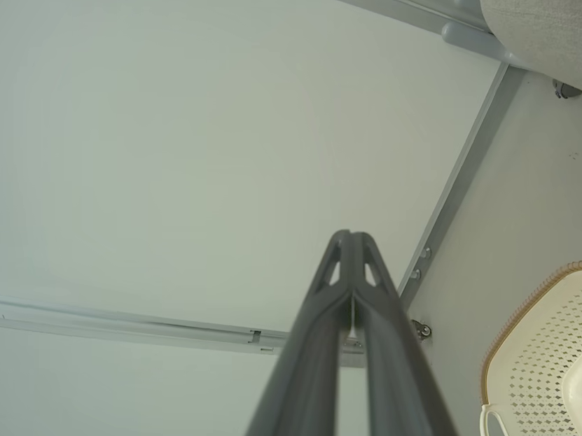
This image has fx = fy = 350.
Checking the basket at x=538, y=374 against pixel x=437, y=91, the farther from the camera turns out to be pixel x=437, y=91.
